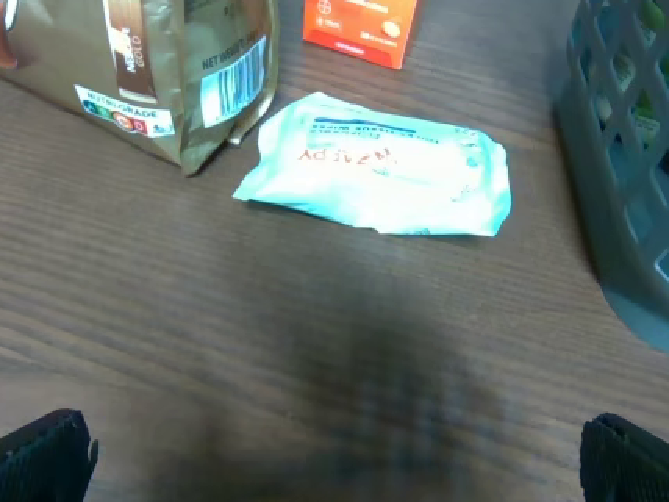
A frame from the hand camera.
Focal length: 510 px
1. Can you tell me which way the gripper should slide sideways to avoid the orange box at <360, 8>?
left
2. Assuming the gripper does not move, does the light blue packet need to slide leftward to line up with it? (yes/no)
Yes
